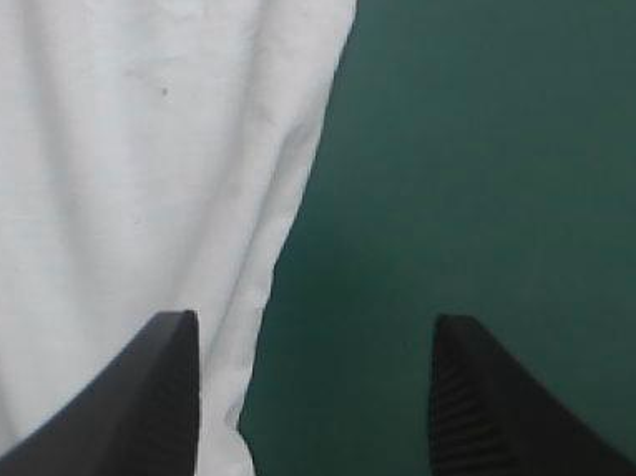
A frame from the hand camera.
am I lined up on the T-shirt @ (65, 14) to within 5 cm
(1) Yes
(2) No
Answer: (2) No
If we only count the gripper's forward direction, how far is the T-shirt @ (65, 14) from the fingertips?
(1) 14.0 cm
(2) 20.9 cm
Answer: (2) 20.9 cm
